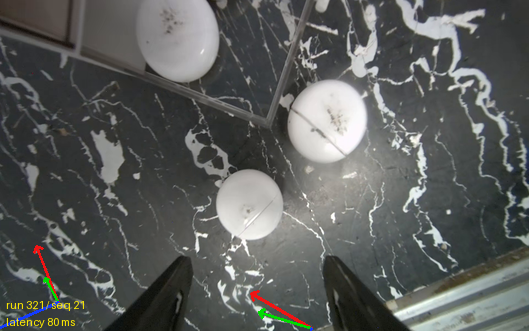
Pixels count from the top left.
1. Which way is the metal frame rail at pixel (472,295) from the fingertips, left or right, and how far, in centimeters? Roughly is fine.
Right by 18 cm
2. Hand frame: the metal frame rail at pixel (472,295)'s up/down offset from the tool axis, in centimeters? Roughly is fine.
Down by 8 cm
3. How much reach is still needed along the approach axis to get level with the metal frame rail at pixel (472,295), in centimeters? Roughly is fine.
3 cm
